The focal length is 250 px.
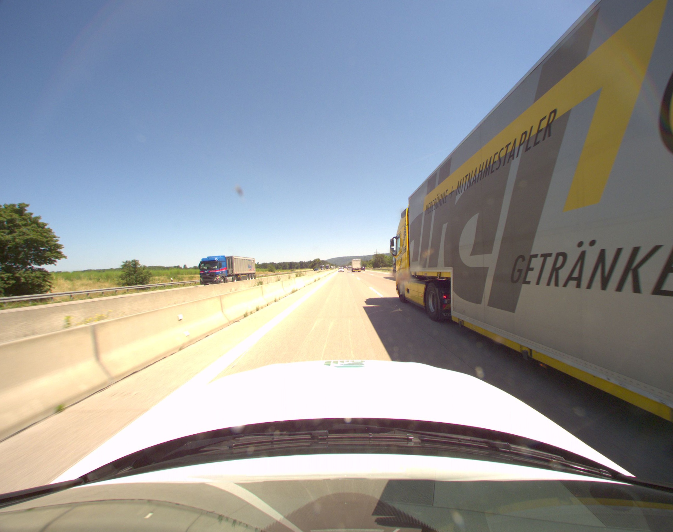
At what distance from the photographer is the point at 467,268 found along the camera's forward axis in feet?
16.1

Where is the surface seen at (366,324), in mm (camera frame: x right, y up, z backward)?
(672, -1553, -6615)

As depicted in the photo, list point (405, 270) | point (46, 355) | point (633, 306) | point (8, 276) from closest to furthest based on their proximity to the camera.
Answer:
point (633, 306)
point (46, 355)
point (405, 270)
point (8, 276)

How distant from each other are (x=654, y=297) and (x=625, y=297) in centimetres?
20

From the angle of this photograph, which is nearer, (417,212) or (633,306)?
(633,306)

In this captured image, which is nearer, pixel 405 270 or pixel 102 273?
pixel 405 270

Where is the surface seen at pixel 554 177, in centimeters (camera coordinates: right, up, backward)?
(250, 100, -294)

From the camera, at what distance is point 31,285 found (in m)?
22.4

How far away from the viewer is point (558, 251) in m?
2.91

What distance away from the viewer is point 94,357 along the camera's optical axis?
3365 mm

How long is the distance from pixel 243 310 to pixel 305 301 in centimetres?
344

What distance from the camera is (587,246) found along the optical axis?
2.55 m

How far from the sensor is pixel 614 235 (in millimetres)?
2301

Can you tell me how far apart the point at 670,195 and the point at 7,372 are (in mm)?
6098

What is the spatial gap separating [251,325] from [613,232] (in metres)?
6.93

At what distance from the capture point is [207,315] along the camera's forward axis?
6.21 metres

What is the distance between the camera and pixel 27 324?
445cm

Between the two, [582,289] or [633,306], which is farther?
[582,289]

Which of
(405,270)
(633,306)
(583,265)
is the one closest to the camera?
(633,306)

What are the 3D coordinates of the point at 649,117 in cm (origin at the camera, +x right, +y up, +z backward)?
(247, 116, -202)

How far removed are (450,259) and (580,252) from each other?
3.10 m

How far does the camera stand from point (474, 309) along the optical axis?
4830 millimetres

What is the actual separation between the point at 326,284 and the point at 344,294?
8.08 metres
